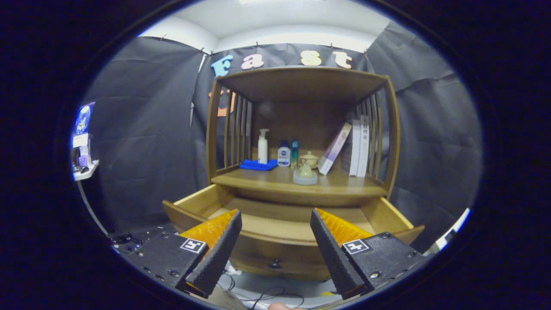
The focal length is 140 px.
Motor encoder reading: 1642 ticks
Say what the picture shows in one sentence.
The picture shows a robot gripper's view of a wooden shelf unit with its drawer pulled open and several items on the shelf.
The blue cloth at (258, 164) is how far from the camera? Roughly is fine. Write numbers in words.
Fifty-six centimetres.
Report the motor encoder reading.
The motor encoder reads 1642 ticks.
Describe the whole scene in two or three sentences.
A wooden cabinet with an open drawer stands against dark, draped walls, and its shelf holds bottles, a folded blue item, a small pale green object and some upright white book-like items. Colourful letters hang on the wall above it. Two black gripper jaws with orange inner surfaces reach in from the bottom of the view.
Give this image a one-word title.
Cabinet
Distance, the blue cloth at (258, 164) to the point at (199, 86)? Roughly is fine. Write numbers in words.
One hundred twelve centimetres.
